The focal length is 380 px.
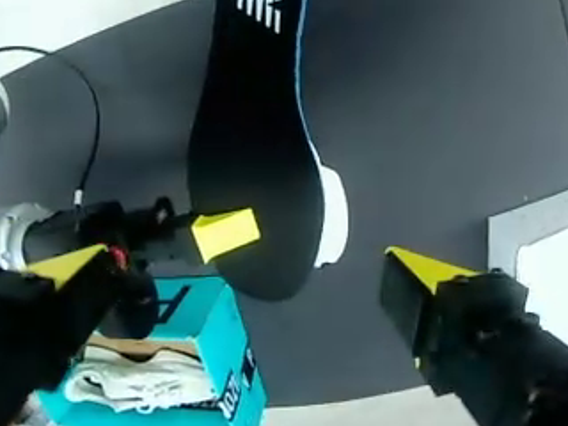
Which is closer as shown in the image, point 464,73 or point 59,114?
point 464,73

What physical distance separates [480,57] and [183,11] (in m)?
0.414

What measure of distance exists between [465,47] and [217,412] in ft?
2.352

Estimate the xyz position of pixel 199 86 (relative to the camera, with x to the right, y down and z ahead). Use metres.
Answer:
(-0.113, -0.170, 0.475)

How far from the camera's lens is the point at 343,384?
0.615 m

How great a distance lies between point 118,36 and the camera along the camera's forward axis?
0.463 metres

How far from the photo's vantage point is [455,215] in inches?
19.55

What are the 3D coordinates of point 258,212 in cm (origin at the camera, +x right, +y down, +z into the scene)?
(-1.6, -0.1, 24.3)

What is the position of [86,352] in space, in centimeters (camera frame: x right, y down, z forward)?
(-37.5, 30.2, 64.0)

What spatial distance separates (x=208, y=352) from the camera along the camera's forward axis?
43.9cm

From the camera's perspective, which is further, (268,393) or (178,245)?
(268,393)

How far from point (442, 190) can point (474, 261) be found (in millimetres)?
132

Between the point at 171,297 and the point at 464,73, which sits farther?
the point at 171,297

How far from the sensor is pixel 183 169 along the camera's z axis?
0.517 m

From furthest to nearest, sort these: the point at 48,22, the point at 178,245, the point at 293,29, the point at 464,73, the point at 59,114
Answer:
the point at 48,22
the point at 59,114
the point at 464,73
the point at 178,245
the point at 293,29

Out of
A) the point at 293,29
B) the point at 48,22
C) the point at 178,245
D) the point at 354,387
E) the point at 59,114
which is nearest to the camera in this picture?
the point at 293,29

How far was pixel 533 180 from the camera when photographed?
18.43 inches

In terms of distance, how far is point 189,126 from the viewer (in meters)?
0.496

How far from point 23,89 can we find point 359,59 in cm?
55.5

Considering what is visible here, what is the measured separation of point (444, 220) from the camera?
0.501 metres

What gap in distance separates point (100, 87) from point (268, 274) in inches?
16.43

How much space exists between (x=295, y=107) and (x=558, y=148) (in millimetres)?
469

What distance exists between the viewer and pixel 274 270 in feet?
0.852
